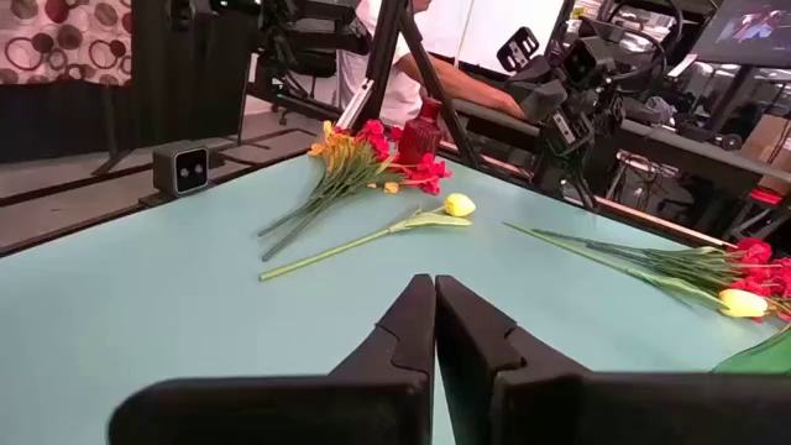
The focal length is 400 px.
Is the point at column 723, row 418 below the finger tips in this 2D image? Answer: Yes.
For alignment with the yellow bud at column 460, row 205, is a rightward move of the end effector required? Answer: Yes.
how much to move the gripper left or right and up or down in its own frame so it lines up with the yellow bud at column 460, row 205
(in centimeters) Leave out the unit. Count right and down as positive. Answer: [6.5, 11.3]
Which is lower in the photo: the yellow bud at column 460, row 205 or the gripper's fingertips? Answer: The gripper's fingertips.
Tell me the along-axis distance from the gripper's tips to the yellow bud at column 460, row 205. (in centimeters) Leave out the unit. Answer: 41.5
